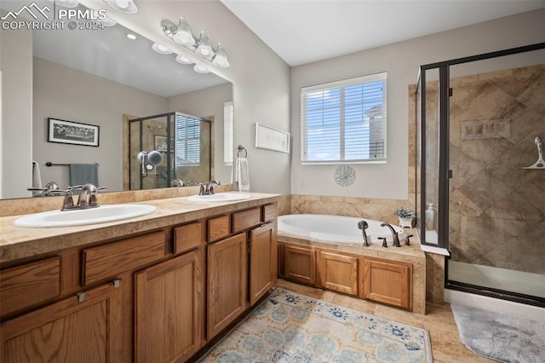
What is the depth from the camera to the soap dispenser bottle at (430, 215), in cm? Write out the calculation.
Edges: (430, 203), (430, 230)
Physical size across the view ≈ 26.0 cm
Size in pixels = 230 - 203 = 27 px
Focal length ≈ 240 px
Distance from the camera = focal length · physical size / size in pixels = 240 · 26.0 / 27 = 231.1 cm
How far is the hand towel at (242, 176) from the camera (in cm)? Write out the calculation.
Edges: (241, 157), (244, 191)
Physical size across the view ≈ 35.2 cm
Size in pixels = √((244 - 241)² + (191 - 157)²) = 34 px
Distance from the camera = focal length · physical size / size in pixels = 240 · 35.2 / 34 = 248.5 cm
